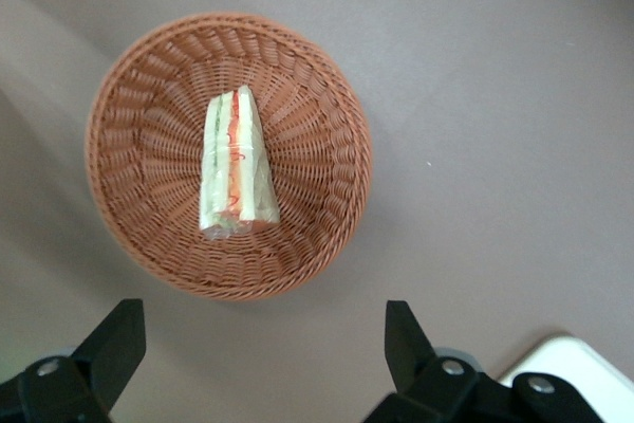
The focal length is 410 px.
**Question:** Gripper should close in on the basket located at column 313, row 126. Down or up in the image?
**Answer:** up

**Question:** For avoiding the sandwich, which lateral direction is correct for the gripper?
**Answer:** right

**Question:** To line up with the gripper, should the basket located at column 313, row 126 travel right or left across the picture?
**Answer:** left

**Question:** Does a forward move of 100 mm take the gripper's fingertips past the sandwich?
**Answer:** No.

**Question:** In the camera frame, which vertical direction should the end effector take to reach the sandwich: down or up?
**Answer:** up

